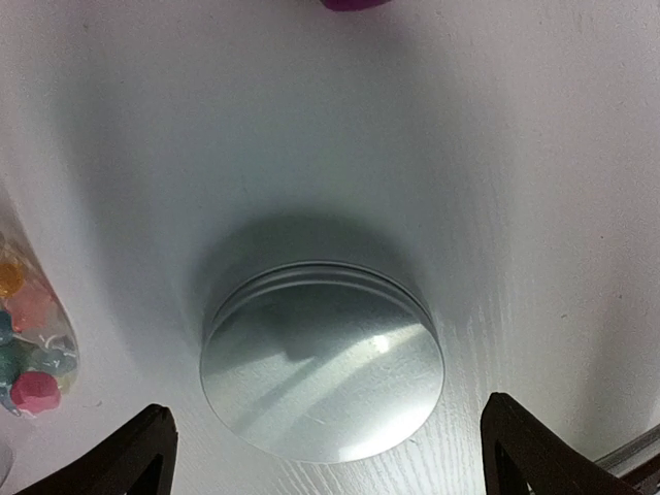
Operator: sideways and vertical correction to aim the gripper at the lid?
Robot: Right by 0.1 inches, then up by 0.2 inches.
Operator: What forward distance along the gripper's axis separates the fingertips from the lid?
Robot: 0.8 inches.
